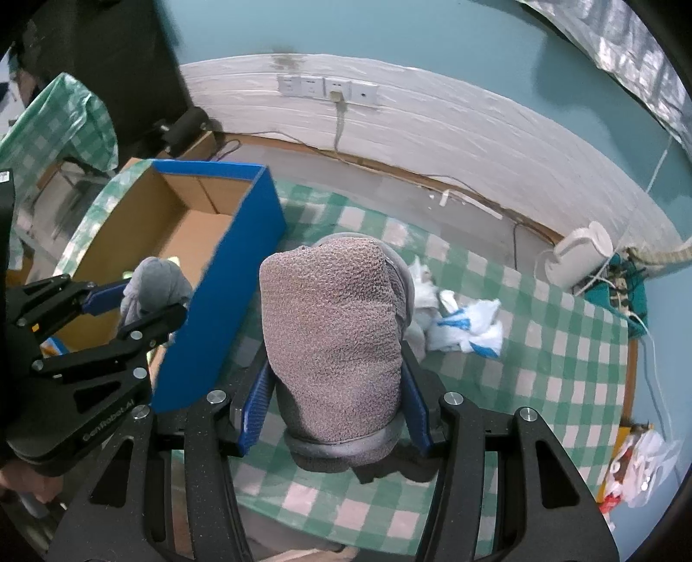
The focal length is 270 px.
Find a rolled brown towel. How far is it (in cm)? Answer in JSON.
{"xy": [333, 333], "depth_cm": 8.7}
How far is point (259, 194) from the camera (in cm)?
27.4
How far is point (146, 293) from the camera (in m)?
0.136
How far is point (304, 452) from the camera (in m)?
0.085
